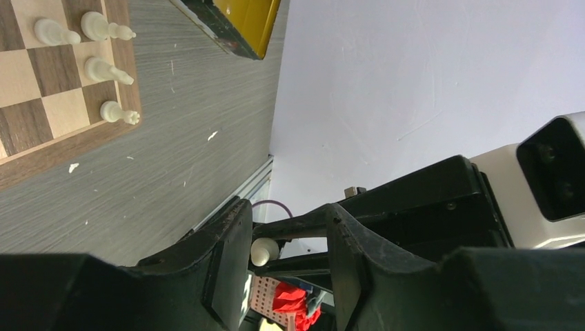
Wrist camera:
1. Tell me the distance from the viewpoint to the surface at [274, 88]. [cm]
around 68.8 cm
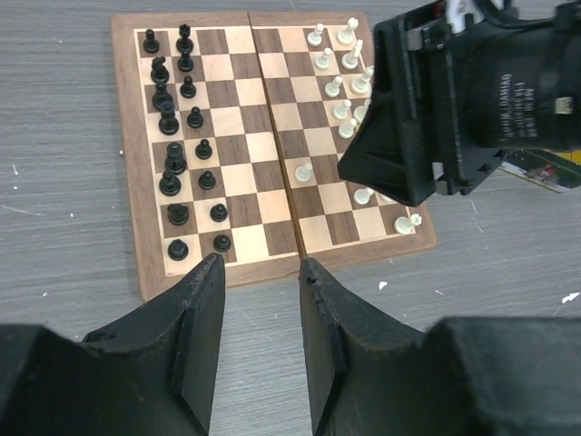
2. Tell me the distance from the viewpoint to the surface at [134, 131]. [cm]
around 35.5 cm
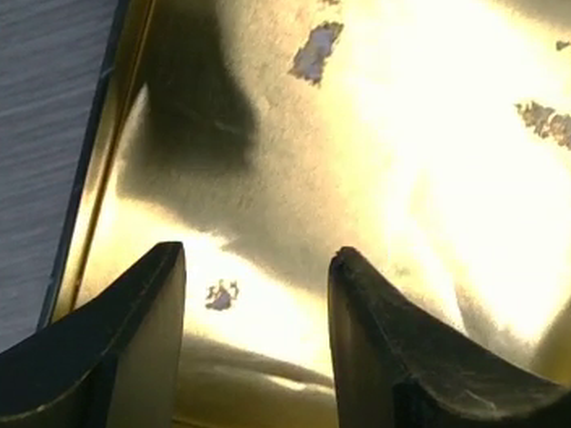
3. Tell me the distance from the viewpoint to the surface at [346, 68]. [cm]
around 19.5 cm
